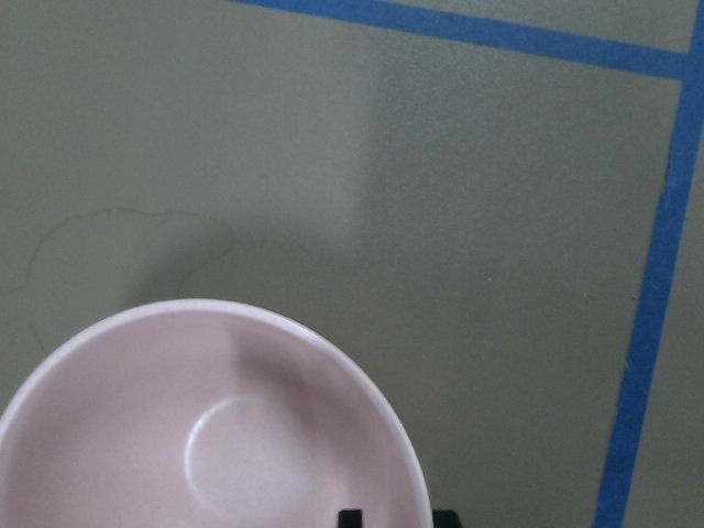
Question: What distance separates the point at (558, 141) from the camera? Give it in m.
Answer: The z-distance from the camera to the point at (558, 141) is 0.183 m.

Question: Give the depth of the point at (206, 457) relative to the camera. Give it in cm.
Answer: The range from the camera to the point at (206, 457) is 17.9 cm.

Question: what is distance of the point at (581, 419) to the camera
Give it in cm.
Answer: The camera sees the point at (581, 419) at a depth of 17.8 cm.

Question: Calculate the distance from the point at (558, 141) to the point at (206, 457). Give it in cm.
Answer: In the real scene, the point at (558, 141) and the point at (206, 457) are separated by 16.9 cm, point to point.

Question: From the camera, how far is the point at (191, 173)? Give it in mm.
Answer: The estimated depth of the point at (191, 173) from the camera is 193 mm.

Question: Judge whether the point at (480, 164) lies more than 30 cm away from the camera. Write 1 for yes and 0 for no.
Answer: 0

